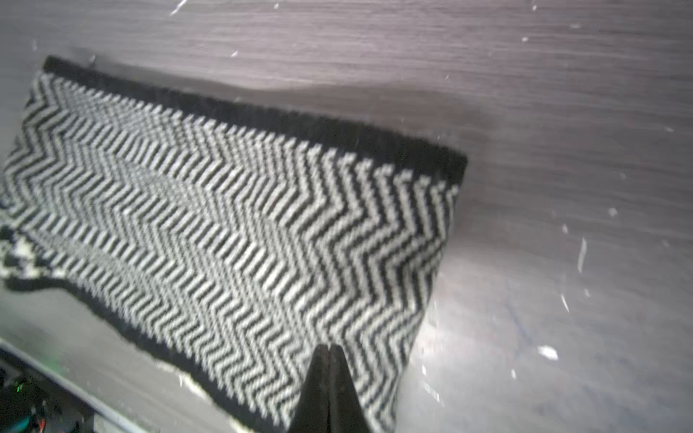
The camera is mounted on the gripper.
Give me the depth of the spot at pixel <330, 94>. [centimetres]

16 cm

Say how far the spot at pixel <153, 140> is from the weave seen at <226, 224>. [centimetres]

9 cm

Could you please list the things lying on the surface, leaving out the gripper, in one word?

Cloth

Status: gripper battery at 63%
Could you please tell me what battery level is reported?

The battery is at 63%.

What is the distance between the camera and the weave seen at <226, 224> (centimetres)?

16 cm

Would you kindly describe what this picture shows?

A black and white zigzag-patterned cloth with dark edges lies on a grey surface, with a dark pointed gripper tip at the bottom of the view.

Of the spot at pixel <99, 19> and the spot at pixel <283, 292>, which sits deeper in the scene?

The spot at pixel <99, 19>

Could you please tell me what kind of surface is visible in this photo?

It is a greyish surface with a streaky, wood-like grain and some light marks on it.

